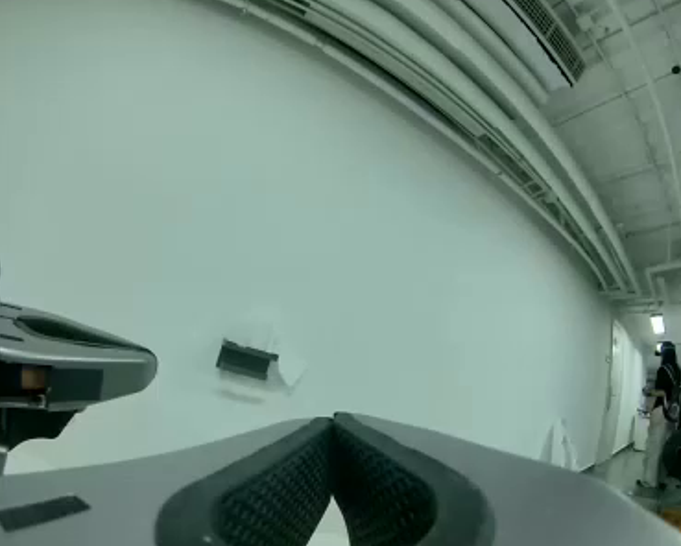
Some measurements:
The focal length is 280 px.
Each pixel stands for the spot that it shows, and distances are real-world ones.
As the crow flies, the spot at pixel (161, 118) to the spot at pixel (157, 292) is 644 mm.
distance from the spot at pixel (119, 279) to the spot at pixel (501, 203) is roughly 2218 mm
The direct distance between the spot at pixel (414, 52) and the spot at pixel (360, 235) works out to 936 mm.
